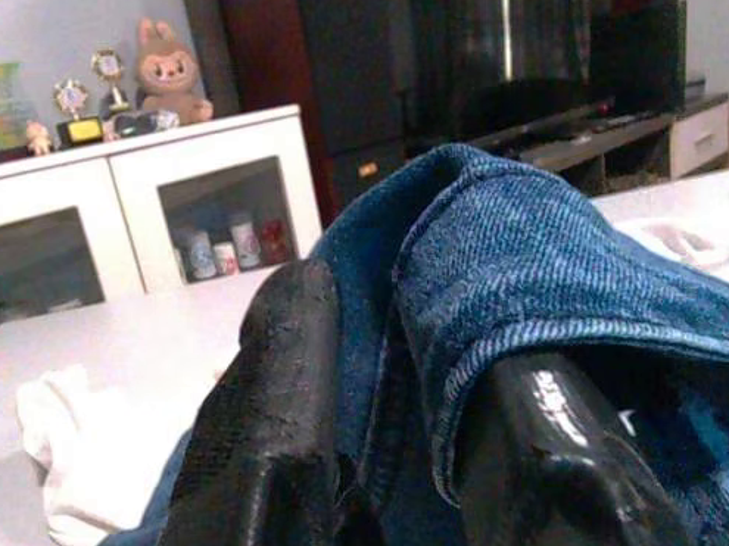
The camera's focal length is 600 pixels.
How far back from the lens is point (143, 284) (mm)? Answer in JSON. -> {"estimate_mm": 985}
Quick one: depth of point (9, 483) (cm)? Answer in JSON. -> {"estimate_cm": 36.5}
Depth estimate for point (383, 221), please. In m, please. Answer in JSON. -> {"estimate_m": 0.108}
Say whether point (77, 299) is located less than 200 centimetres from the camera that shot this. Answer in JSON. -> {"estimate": true}
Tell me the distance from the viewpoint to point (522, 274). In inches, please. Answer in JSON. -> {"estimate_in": 2.9}
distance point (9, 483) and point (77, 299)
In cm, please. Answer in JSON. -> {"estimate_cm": 61.6}
